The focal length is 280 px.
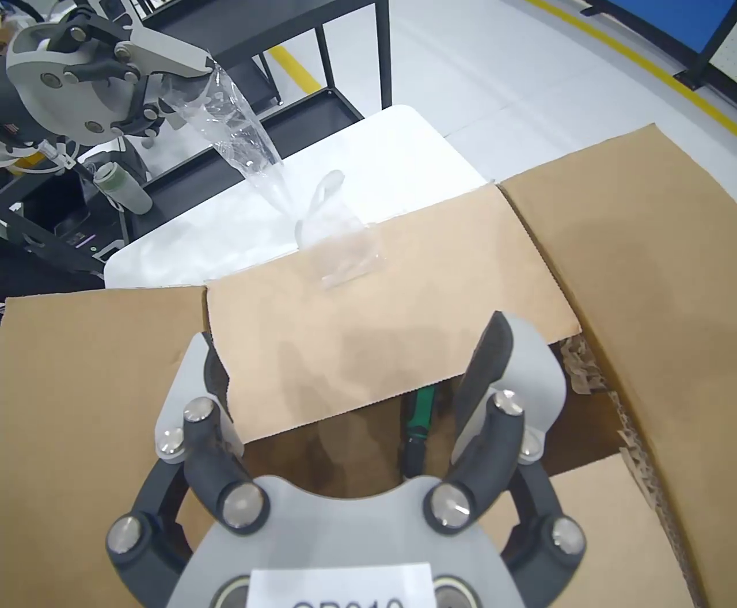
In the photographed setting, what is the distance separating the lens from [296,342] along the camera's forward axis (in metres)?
0.192

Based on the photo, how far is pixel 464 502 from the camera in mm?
58

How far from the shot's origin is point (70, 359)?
0.166 meters

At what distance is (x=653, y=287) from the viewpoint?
15.1 centimetres

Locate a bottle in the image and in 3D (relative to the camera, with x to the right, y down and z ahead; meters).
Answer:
[122, 187], at (-0.609, -0.322, 0.704)

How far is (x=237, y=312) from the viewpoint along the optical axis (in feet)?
0.667

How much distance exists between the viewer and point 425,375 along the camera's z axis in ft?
0.571

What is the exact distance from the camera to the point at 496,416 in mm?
74

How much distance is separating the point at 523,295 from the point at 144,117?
0.298 metres

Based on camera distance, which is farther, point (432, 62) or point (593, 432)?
point (432, 62)

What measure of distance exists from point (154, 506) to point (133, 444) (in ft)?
0.397

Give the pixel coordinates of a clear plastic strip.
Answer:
(243, 139)

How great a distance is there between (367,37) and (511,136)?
1166 mm

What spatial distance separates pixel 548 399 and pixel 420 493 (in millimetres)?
44

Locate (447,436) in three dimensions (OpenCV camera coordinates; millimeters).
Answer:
(96, 133, 292)

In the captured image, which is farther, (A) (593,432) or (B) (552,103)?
(B) (552,103)

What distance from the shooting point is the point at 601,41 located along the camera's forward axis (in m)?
1.326

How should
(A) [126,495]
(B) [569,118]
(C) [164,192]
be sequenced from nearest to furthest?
(A) [126,495]
(C) [164,192]
(B) [569,118]

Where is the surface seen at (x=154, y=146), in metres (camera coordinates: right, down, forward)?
(-1.004, -0.820, 1.335)
